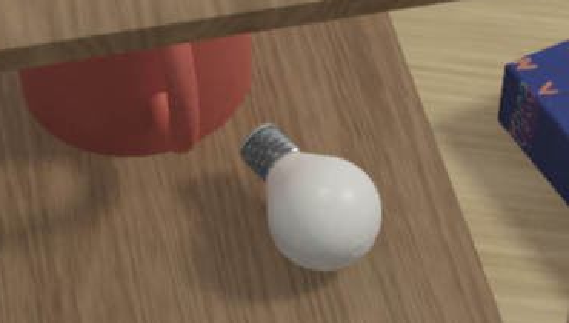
How far away does the point at <248, 222> sit from the point where this was shot?
A. 11.2 inches B. 21.8 inches
B
Need depth of the bulb seen at <312, 202> from the camera.
A. 11.2 inches B. 6.3 inches C. 20.2 inches
C
depth from camera for the point at <288, 29>
A. 24.2 inches B. 12.8 inches C. 6.7 inches
A
Are the camera and the point at <145, 109> separated by more than 50 inches?
A. Yes B. No
B
distance camera the point at <515, 262>
A. 21.6 inches B. 14.2 inches
A
